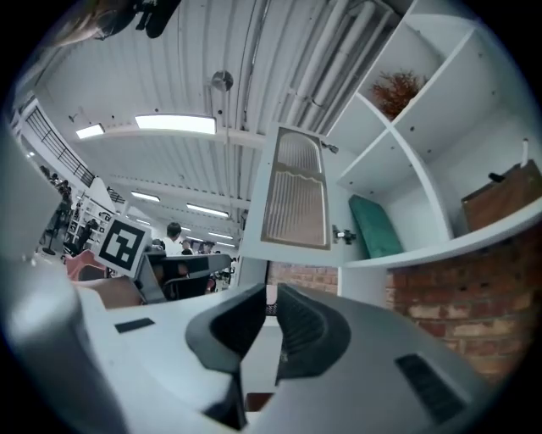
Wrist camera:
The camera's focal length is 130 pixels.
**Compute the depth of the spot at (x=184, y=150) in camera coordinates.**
Roughly 75.0 in

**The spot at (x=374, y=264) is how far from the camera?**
Roughly 9.2 in

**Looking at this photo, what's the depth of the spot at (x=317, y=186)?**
Roughly 17.2 in

